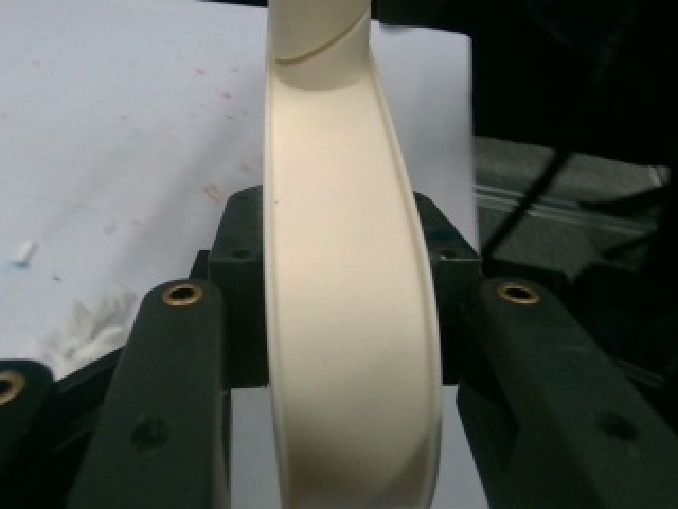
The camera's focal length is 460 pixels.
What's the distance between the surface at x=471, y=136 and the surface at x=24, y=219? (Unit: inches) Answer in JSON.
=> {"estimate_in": 11.1}
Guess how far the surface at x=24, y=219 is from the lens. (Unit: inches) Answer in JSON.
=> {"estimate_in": 9.2}
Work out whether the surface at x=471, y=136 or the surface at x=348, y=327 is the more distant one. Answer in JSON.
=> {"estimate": "surface at x=471, y=136"}
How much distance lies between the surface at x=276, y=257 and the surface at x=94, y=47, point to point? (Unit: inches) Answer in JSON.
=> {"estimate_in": 15.0}
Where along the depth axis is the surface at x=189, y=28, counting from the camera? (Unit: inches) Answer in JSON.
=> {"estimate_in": 15.6}
